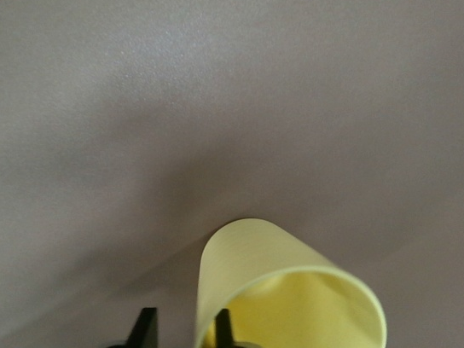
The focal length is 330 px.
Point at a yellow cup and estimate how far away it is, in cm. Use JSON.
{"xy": [293, 304], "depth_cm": 20.4}
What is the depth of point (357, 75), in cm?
18.2
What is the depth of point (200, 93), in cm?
17.5
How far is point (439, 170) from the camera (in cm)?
20.6
